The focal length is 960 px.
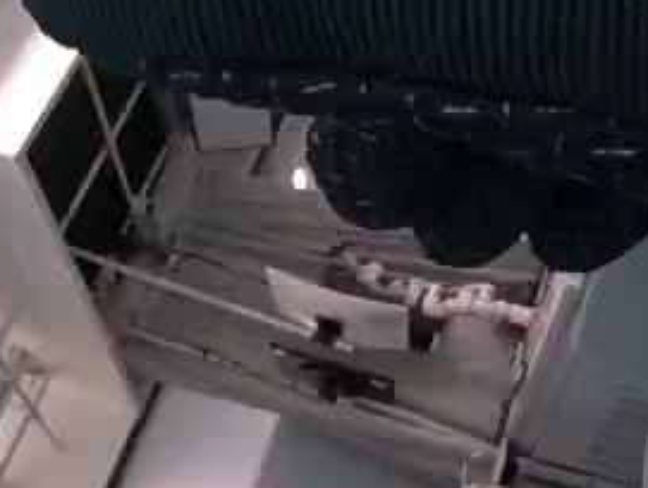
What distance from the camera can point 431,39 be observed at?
0.082 meters

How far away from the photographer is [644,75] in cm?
7.3

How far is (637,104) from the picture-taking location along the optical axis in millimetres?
75

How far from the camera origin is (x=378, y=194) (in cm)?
11.3

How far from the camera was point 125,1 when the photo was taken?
0.322ft

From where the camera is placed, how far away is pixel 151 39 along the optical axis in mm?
98

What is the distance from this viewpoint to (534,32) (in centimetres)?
7.7
